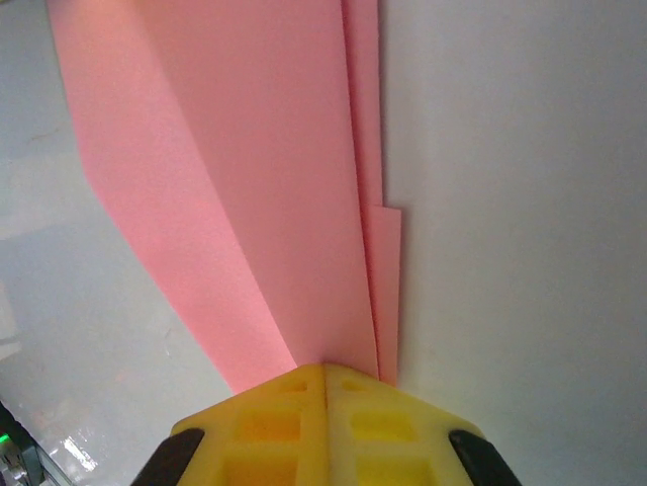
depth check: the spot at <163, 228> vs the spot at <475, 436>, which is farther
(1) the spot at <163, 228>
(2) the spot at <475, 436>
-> 1
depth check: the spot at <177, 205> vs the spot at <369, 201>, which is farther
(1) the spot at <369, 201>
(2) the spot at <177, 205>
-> 2
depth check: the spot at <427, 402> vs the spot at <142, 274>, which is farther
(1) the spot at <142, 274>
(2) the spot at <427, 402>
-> 1
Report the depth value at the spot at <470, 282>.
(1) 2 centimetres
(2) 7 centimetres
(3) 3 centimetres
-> 2
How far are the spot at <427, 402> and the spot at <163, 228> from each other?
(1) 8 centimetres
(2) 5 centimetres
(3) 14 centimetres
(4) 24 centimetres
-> 1
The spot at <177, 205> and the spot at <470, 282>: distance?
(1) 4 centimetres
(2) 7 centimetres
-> 2
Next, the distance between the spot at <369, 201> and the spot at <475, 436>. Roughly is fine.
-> 4 centimetres
